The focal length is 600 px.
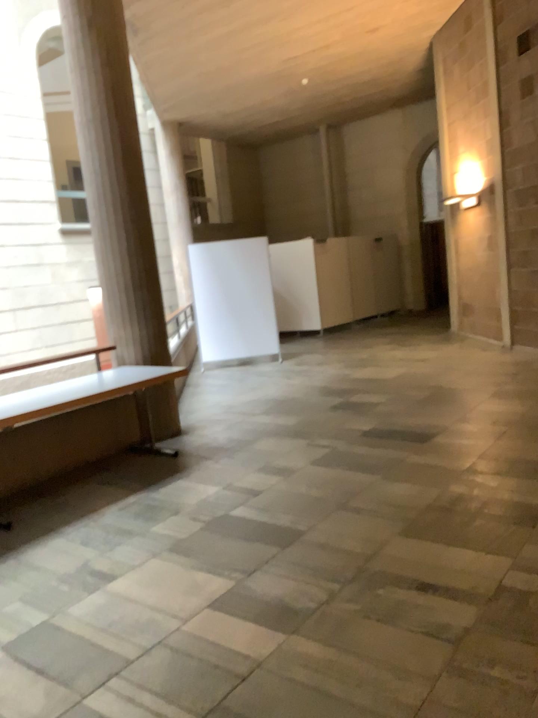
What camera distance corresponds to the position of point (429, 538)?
3.08 metres

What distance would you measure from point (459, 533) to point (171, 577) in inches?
58.3

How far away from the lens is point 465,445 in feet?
14.5

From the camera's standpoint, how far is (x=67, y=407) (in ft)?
13.4

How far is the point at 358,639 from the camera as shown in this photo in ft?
7.63

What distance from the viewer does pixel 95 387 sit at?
4.50 metres

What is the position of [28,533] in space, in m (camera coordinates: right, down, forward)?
(-1.49, 1.08, 3.71)

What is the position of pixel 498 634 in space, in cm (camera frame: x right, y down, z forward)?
(86, 104, 226)

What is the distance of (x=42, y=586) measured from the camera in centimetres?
302

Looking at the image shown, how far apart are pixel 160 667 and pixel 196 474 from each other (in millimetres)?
2188

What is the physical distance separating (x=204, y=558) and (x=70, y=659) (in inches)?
34.5

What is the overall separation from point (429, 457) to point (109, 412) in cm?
251

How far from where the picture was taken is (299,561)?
2.98 metres

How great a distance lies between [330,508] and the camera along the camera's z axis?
3600 millimetres

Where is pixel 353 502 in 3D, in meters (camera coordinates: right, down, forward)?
(0.50, 0.88, 3.64)

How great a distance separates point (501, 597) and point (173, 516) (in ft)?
6.51

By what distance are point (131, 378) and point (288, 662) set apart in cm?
286

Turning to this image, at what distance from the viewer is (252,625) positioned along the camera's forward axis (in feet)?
8.16
